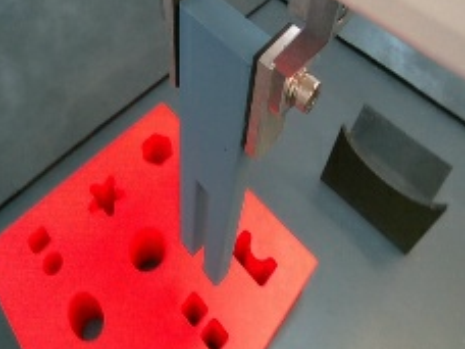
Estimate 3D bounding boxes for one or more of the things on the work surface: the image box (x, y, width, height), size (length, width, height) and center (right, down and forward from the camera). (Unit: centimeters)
- black curved block: [320, 106, 131, 147]; [11.5, 10.9, 6.3]; [19.3, -1.1, 41.0] cm

